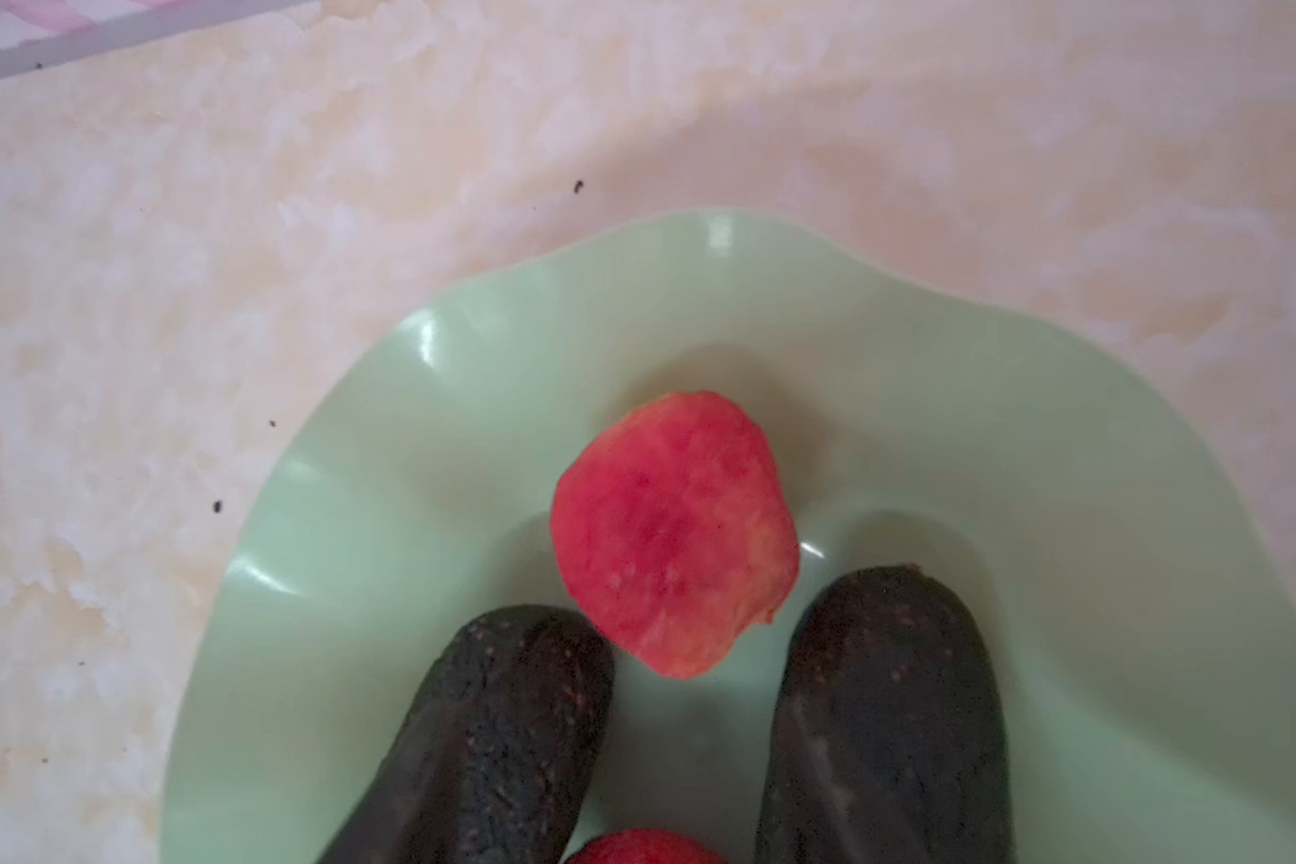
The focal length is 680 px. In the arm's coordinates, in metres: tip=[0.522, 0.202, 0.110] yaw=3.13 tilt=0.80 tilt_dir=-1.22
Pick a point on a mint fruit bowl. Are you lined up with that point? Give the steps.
Mint fruit bowl: pixel (382, 478)
Spot straight below the gripper: (688, 675)
Error right in the image ≈ -0.073 m
Error up in the image ≈ 0.039 m
Image right, in the arm's axes = (cos(yaw), sin(yaw)) = (cos(3.13), sin(3.13)) = (-1.000, 0.012)
Image up, in the arm's axes = (-sin(yaw), cos(yaw)) = (-0.012, -1.000)
Move = error right * image right + error up * image up = -0.073 * (-1.000, 0.012) + 0.039 * (-0.012, -1.000) = (0.073, -0.040) m
Target = tip + move = (0.522, 0.202) + (0.073, -0.040) = (0.595, 0.162) m
Distance to move = sqrt(0.073^2 + (-0.040)^2) = 0.083 m
Lined up (within 0.02 m)? 0.083 >= 0.02, so no
